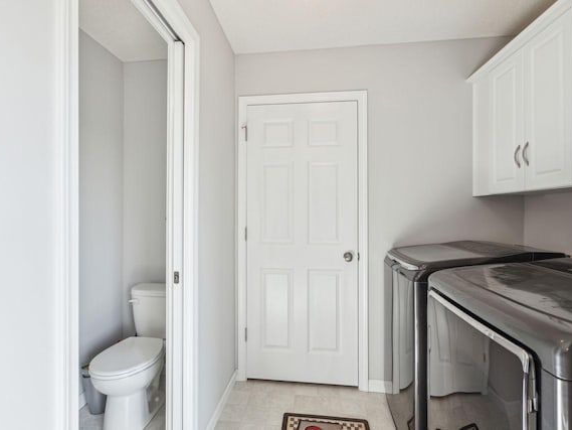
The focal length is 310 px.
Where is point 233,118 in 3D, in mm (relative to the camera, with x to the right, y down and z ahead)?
(-404, -741, 2396)

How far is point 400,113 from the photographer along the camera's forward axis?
7.61ft

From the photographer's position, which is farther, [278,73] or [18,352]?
[278,73]

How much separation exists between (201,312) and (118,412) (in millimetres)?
711

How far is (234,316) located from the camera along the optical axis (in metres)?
2.41

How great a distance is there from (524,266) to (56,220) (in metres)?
1.65

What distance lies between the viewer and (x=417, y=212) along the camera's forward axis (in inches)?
90.5

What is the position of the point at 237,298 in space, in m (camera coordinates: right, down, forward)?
(-0.38, 0.65, 2.42)

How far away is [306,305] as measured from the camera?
2.38 meters

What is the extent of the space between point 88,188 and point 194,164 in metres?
1.04

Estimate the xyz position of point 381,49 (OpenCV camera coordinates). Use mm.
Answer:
(703, -1218, 2329)

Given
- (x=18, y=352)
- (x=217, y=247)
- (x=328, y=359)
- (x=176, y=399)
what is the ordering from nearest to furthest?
1. (x=18, y=352)
2. (x=176, y=399)
3. (x=217, y=247)
4. (x=328, y=359)

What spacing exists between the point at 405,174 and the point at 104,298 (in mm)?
2339

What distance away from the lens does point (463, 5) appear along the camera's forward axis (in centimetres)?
190

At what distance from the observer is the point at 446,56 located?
2290mm

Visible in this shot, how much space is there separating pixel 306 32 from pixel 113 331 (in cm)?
253

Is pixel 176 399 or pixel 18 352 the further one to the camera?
pixel 176 399

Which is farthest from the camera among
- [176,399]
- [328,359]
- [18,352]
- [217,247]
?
[328,359]

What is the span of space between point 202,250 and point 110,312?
3.58ft

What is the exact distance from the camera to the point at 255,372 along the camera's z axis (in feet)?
7.85

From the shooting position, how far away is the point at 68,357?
754 millimetres

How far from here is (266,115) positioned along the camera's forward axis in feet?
7.89
